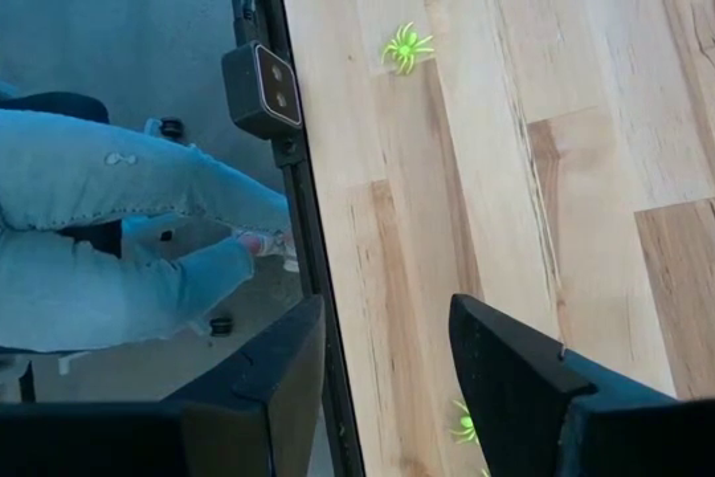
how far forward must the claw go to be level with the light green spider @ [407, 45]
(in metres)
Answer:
0.210
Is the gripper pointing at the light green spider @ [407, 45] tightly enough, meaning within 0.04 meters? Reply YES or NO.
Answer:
NO
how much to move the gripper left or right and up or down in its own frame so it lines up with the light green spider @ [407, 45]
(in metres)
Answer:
0.025 to the right, then 0.074 up
